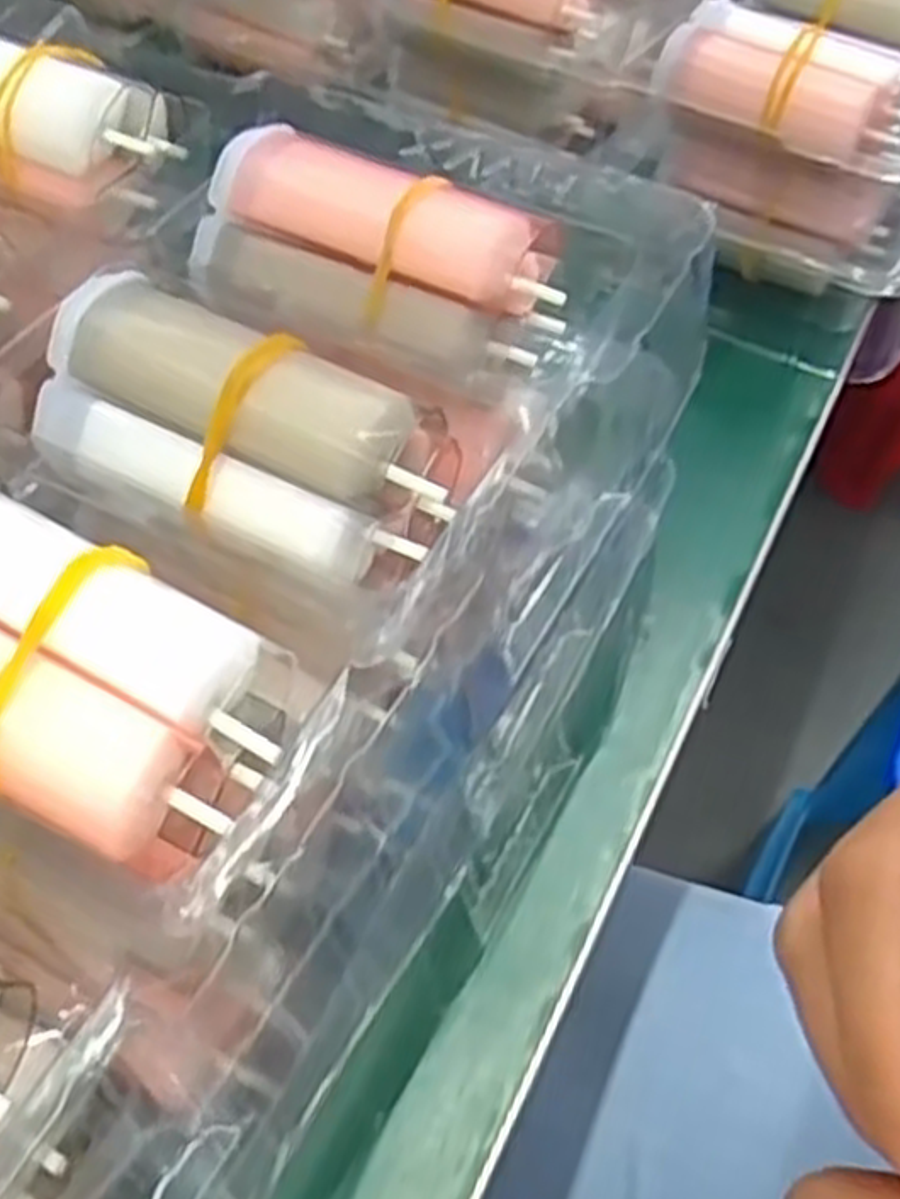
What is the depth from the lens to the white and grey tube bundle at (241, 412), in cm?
19.9
